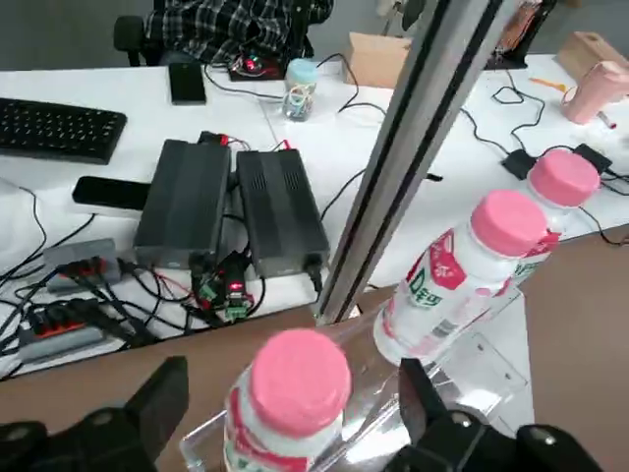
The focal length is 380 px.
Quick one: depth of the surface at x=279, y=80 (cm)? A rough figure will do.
98
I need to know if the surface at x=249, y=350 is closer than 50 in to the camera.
yes
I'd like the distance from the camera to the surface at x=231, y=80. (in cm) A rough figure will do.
95
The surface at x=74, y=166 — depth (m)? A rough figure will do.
0.70
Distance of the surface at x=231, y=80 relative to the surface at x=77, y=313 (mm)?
674
